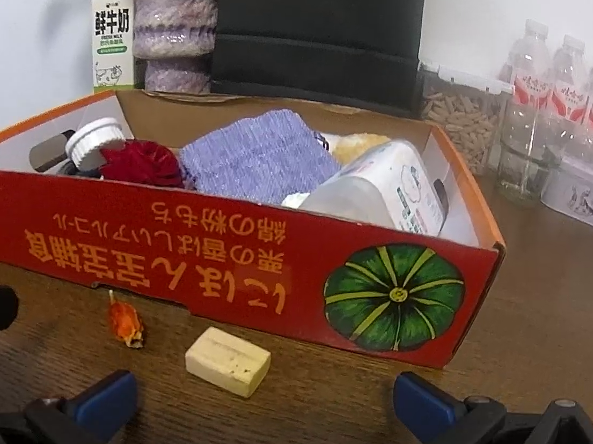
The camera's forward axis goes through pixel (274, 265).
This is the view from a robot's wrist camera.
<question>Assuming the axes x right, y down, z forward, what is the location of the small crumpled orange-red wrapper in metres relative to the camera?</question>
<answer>(-0.066, 0.020, 0.178)</answer>
